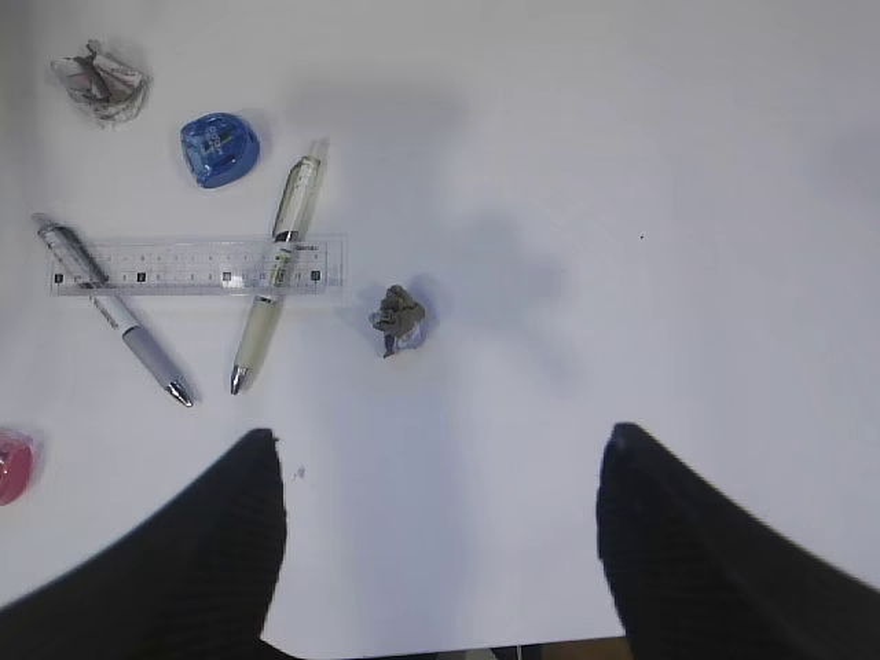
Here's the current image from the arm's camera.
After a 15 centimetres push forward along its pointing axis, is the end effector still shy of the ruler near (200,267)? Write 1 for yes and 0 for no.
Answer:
1
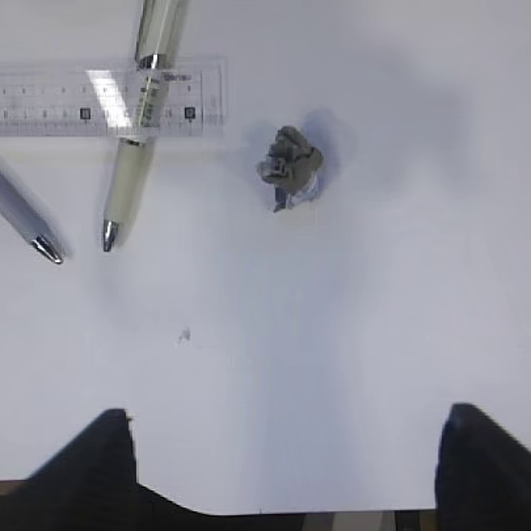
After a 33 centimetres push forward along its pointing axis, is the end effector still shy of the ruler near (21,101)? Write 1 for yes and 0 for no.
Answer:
0
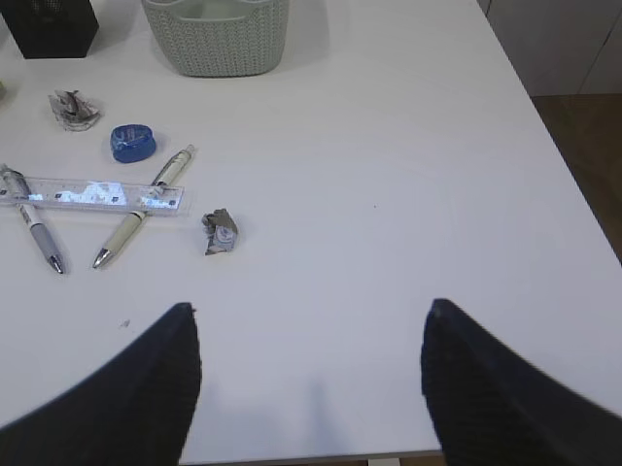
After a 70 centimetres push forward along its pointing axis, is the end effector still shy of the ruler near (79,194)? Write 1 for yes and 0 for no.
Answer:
0
